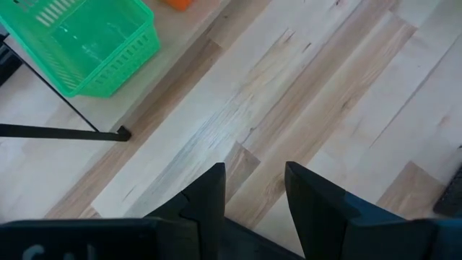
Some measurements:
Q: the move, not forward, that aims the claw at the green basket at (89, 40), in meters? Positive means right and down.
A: [-0.195, -0.065]
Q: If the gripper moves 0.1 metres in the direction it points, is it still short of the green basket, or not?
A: Yes
